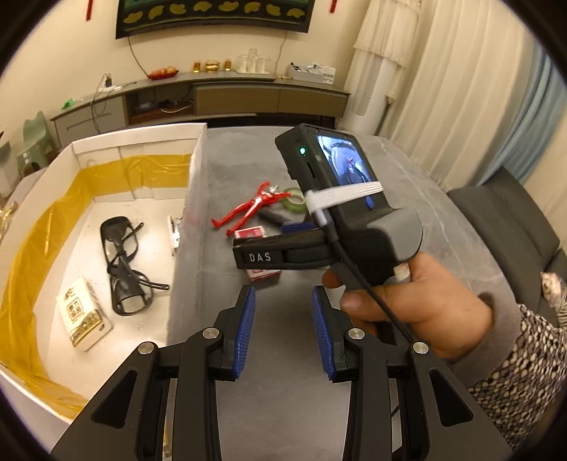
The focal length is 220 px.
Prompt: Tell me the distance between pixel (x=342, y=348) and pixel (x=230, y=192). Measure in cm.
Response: 30 centimetres

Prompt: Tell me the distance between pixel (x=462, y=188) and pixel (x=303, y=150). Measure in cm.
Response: 114 centimetres

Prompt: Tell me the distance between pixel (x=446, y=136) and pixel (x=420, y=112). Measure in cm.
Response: 30 centimetres

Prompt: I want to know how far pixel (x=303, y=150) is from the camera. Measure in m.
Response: 0.12 metres

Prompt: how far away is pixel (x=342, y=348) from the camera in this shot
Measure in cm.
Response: 7 centimetres

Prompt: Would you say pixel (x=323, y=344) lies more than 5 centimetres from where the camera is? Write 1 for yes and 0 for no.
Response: 1

